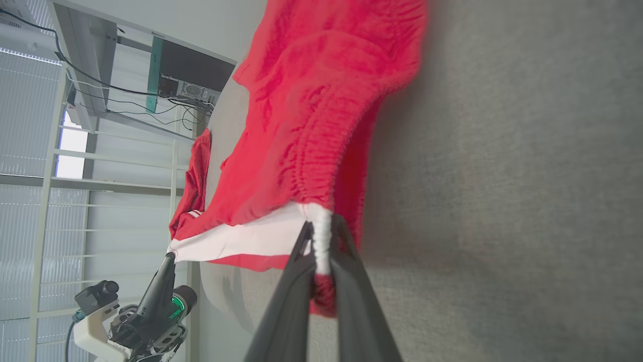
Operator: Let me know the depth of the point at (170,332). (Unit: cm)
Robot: 31.5
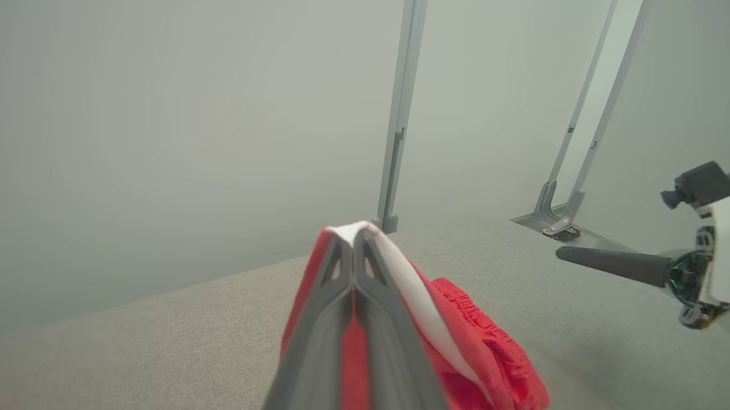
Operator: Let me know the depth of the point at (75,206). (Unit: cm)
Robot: 49.5
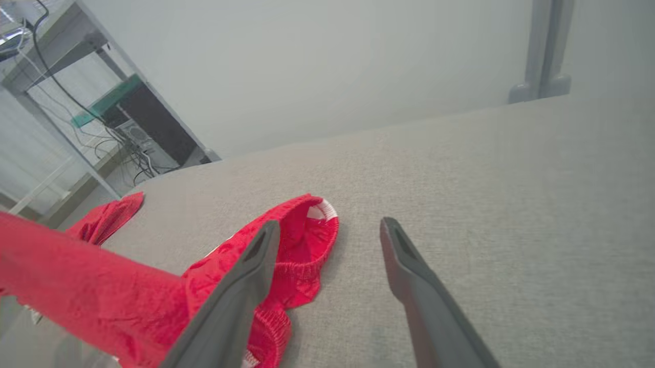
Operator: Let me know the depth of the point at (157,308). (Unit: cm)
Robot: 15.3
